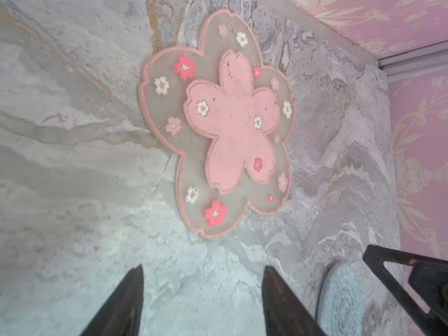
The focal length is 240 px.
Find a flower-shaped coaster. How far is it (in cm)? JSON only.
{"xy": [216, 100], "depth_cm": 16.7}
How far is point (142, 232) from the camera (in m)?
0.129
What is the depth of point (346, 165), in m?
0.297
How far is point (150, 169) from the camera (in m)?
0.134
